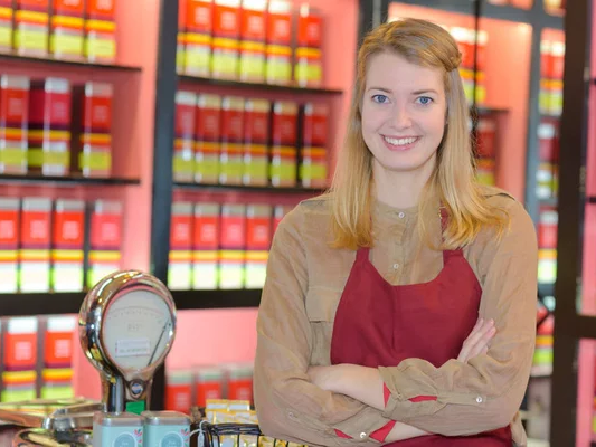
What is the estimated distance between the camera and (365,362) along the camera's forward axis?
1.78m

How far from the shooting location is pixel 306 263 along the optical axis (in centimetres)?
187

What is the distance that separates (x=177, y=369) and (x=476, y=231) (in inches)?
104

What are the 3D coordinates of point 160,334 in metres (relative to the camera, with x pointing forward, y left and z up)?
(1.99, 0.27, -0.22)

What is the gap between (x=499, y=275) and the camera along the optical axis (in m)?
1.77

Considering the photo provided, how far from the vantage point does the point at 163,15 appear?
393 centimetres

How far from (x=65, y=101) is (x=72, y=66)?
0.20 meters

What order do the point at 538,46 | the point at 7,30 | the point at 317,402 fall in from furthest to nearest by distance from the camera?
the point at 538,46 > the point at 7,30 > the point at 317,402

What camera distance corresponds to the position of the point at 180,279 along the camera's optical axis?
417 centimetres

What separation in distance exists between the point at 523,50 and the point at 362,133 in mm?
3432

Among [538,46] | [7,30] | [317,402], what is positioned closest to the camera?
[317,402]

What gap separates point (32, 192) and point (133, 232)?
429mm

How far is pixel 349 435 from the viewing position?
1.72 meters

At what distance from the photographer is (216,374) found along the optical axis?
426cm

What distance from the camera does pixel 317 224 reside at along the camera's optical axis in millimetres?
1914

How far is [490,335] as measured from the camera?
1737 millimetres

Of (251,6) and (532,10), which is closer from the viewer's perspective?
(251,6)

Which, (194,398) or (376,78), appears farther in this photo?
(194,398)

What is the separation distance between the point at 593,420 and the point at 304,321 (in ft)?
8.26

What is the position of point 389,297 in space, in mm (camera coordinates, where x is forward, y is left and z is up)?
(1776, -164, -133)

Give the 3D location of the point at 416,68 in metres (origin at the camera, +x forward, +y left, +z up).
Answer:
(1.81, -0.22, 0.28)

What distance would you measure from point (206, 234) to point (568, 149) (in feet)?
5.03
